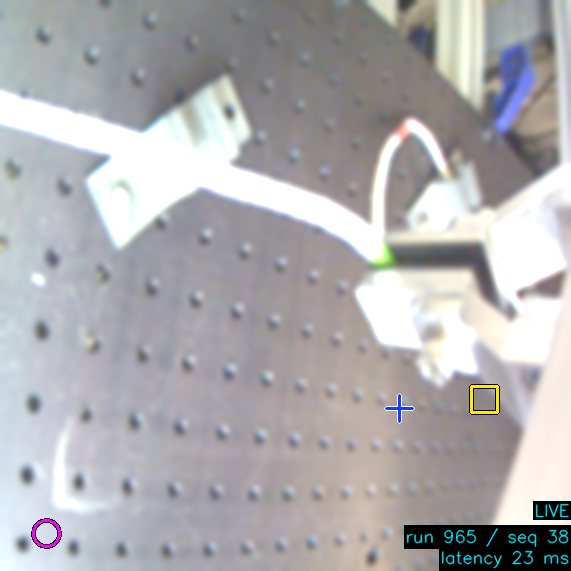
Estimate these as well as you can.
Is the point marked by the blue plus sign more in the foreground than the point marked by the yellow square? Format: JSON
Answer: {"result": true}
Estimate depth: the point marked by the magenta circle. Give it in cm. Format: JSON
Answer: {"result_cm": 19.3}
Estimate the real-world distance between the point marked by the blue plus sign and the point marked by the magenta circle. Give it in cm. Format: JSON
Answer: {"result_cm": 24.7}
